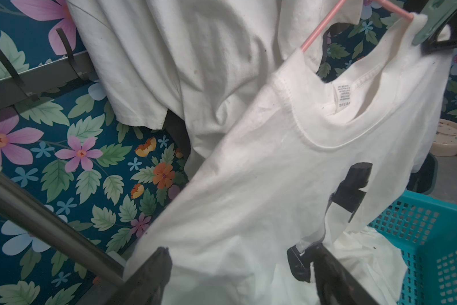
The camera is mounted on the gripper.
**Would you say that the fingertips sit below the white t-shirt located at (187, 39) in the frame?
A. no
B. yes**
B

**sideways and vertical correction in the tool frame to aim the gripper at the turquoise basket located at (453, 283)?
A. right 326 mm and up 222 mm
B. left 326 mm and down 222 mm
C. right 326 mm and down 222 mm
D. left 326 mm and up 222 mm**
C

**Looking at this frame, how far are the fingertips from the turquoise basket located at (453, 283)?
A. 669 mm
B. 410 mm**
B

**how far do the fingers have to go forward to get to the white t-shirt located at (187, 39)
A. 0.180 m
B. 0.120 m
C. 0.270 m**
C

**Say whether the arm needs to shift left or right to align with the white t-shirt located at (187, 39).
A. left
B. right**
A

